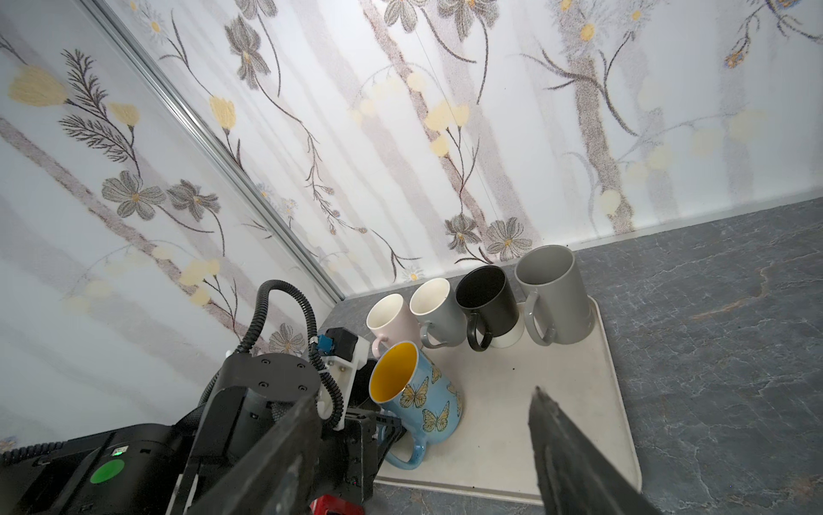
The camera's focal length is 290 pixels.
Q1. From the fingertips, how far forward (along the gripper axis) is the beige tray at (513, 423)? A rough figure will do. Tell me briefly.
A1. 0.18m.

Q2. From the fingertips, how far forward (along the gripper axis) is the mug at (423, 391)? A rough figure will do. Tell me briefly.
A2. 0.19m.

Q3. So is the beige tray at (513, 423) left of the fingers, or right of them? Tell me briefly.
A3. Right, no doubt.

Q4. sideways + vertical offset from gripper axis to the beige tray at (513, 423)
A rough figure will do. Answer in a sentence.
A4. Go 0.12m right and 0.27m down.

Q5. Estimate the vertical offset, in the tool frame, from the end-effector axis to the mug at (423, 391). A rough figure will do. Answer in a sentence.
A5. It's 0.23m down.

